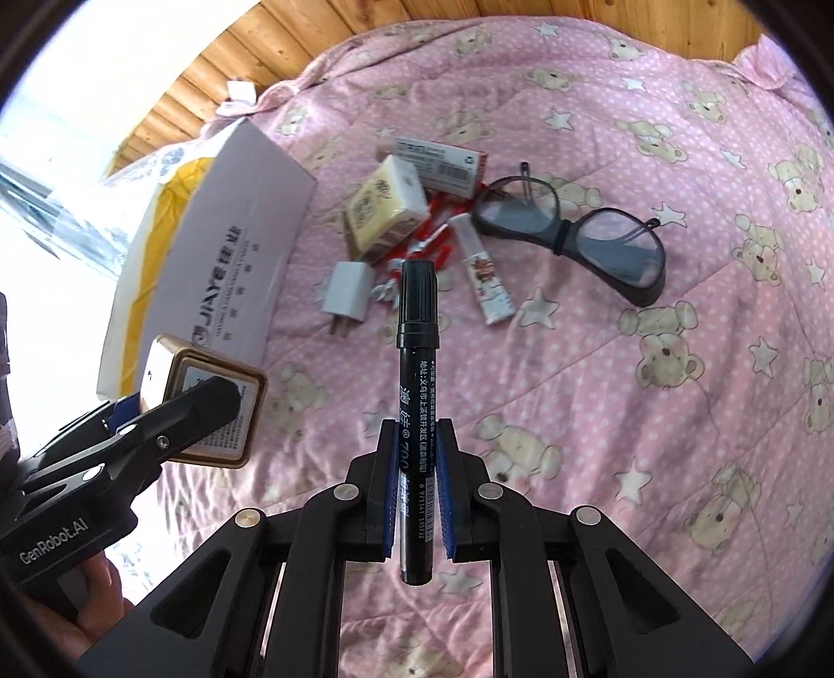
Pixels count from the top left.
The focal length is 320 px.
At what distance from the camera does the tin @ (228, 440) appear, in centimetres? roughly 11.7 centimetres
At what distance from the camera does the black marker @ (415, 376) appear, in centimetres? roughly 11.5 centimetres
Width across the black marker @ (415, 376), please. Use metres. roughly 0.013 metres
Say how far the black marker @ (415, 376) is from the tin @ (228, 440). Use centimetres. roughly 8.5 centimetres
